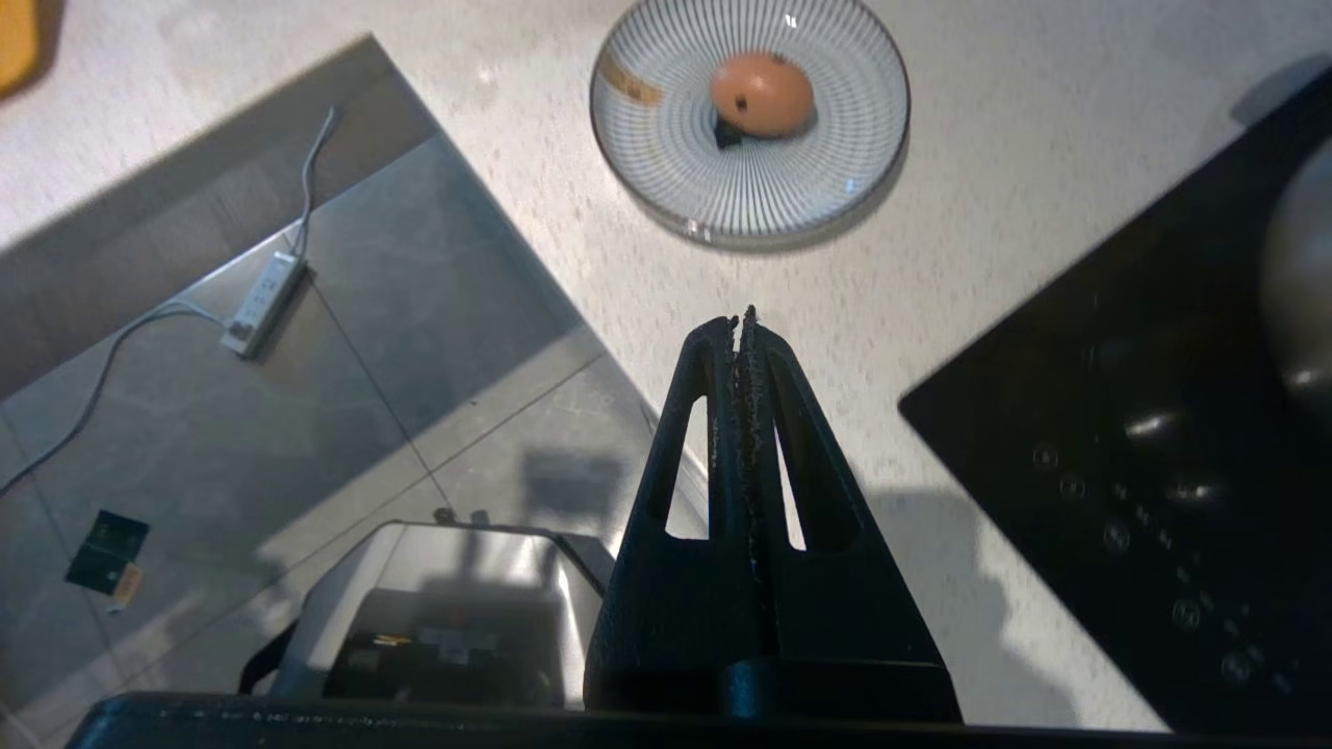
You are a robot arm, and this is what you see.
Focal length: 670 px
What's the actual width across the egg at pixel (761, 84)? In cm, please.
Around 5.5 cm.
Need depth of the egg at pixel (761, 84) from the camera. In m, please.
Around 0.356 m.
